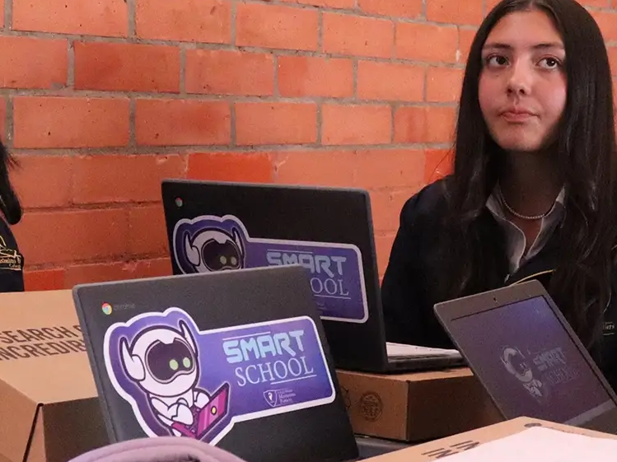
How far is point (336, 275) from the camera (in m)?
1.72
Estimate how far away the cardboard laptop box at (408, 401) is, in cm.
164.2
